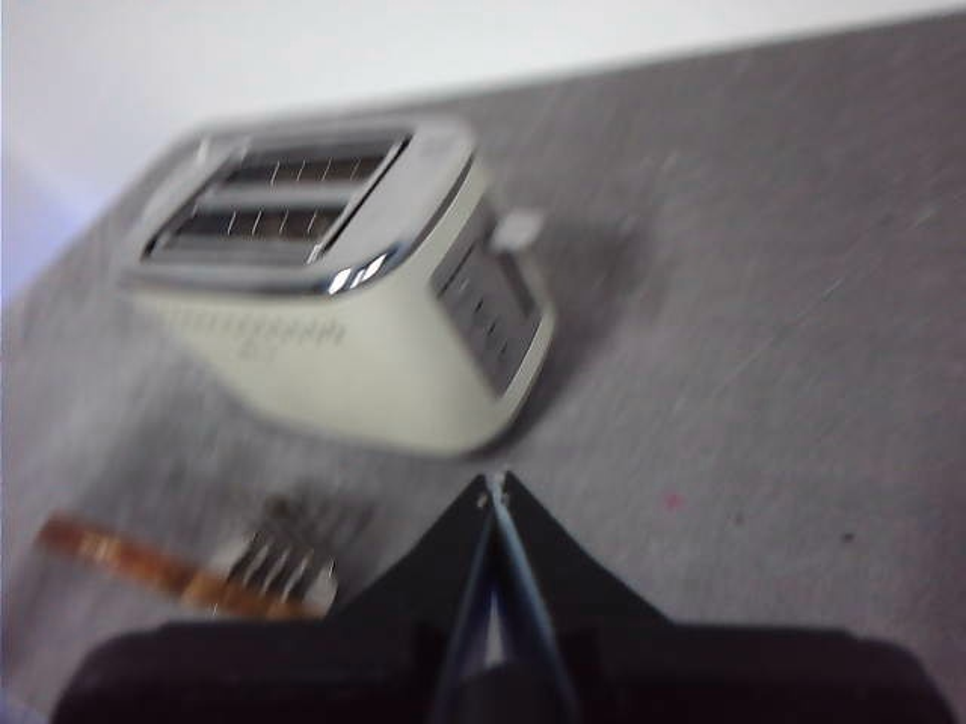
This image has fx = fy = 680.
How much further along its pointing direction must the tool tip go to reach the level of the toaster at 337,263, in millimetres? 235
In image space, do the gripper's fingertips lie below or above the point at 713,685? above
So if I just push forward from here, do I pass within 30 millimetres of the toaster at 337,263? no
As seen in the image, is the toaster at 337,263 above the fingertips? yes
